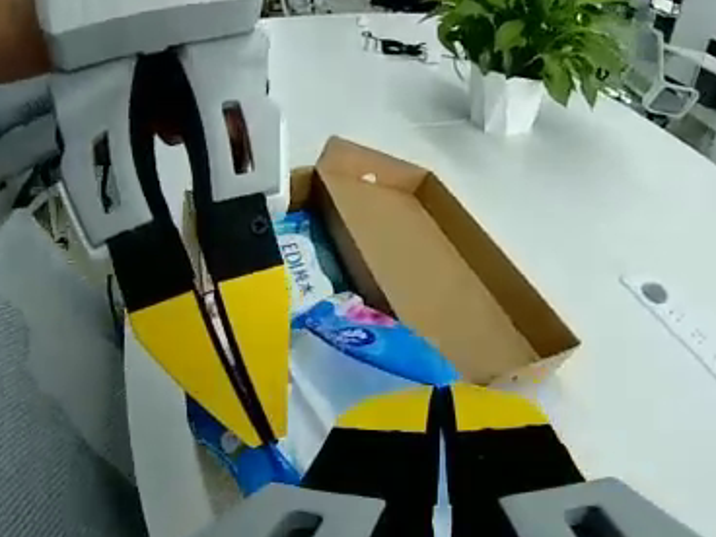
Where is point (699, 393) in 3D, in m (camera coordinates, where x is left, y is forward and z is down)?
(-0.353, 0.316, 0.157)

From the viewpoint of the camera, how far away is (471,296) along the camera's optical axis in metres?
0.392

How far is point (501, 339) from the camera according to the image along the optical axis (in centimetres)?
35.1

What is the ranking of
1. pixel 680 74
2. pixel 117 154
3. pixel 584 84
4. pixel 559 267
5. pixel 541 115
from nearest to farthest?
pixel 117 154 < pixel 559 267 < pixel 584 84 < pixel 541 115 < pixel 680 74

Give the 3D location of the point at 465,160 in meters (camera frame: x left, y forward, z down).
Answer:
(-0.178, 0.647, -0.179)

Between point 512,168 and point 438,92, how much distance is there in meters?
0.348

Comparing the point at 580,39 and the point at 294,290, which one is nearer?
the point at 294,290

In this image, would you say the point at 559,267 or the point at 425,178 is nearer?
the point at 559,267

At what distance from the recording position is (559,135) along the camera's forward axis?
2.418 feet

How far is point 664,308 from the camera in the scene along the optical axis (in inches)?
16.00

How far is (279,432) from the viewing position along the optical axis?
0.368 feet

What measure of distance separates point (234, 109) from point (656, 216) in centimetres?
67.3

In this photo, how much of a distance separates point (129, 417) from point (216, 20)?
0.355 meters

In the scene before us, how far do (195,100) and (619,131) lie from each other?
96.9cm

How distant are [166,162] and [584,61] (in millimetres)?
749

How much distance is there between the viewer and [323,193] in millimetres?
434

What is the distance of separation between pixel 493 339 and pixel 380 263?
0.120m

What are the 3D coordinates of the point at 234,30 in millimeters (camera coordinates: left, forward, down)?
(45, 115, -76)

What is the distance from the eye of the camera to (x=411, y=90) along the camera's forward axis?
0.873 meters

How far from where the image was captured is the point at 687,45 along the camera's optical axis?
3.465m

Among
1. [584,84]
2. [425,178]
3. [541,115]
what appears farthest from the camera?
[541,115]

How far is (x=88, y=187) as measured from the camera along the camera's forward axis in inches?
4.01

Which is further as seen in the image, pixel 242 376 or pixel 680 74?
pixel 680 74
